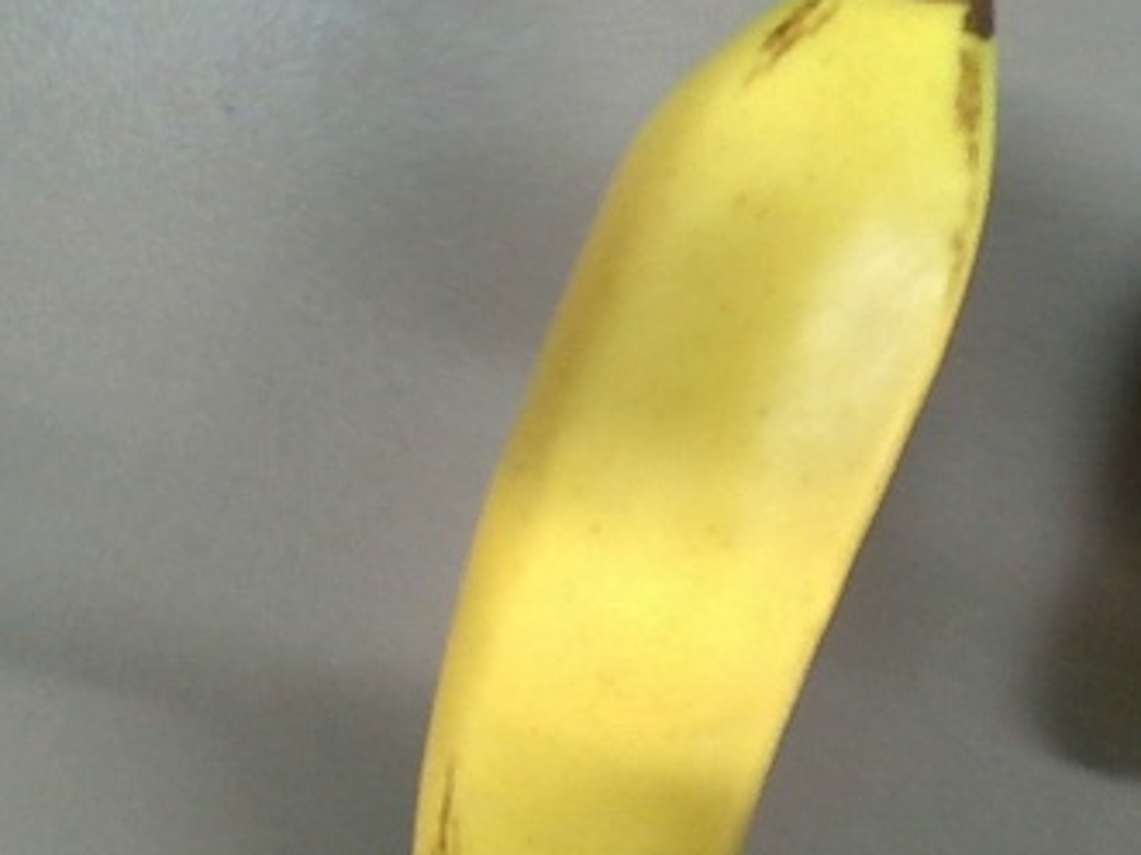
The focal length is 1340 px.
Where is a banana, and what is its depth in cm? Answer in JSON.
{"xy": [756, 312], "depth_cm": 11.0}
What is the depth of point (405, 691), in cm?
22.5
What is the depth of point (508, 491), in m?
0.127
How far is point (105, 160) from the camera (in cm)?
20.0
